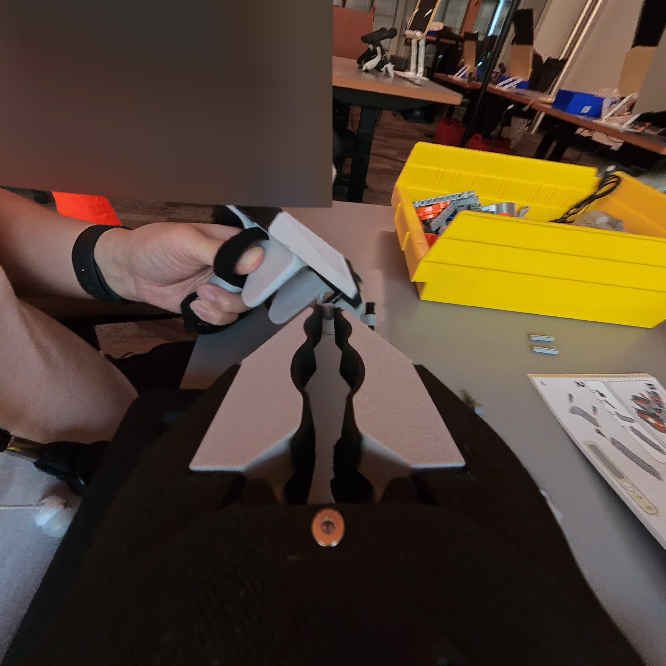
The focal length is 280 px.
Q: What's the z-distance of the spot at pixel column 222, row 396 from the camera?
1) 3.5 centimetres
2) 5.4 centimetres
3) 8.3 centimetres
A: 3
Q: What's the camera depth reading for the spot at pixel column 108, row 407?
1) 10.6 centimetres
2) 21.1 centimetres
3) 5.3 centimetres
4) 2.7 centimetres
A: 2
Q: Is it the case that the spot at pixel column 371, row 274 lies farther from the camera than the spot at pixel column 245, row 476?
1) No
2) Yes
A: 2
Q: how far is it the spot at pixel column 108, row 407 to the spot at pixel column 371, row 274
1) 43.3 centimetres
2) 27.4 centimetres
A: 2
